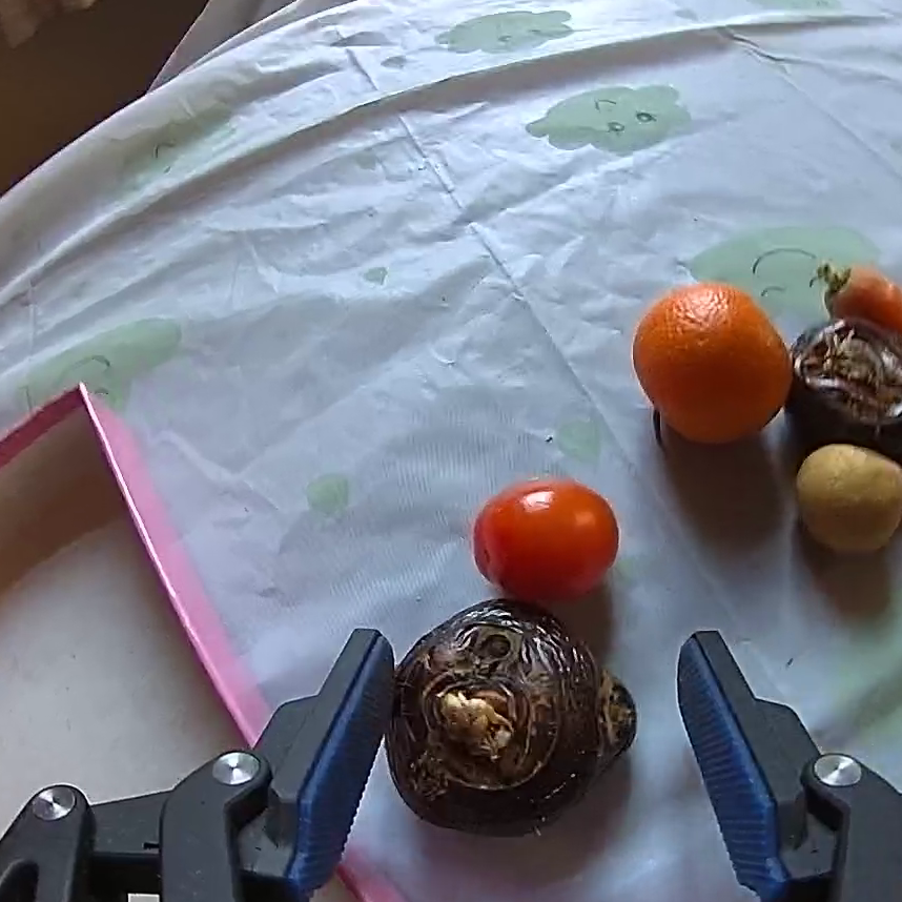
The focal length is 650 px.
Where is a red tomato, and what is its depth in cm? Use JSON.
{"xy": [547, 538], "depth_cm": 12.7}
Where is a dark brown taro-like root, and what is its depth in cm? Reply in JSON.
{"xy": [507, 730], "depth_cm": 10.7}
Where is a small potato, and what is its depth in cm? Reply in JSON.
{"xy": [852, 495], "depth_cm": 12.9}
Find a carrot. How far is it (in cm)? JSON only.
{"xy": [884, 304], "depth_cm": 15.8}
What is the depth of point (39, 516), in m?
0.145
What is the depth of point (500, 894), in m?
0.113
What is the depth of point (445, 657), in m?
0.116
